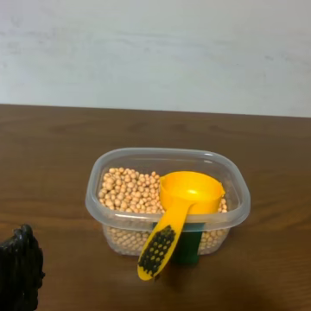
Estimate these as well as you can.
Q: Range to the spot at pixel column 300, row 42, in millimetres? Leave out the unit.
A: 566
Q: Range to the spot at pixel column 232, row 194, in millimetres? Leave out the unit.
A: 297
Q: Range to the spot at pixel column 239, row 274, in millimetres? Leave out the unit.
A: 279
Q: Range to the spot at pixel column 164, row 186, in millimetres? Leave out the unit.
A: 297
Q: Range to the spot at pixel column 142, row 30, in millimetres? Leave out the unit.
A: 537
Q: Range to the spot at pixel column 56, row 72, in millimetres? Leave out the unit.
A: 568
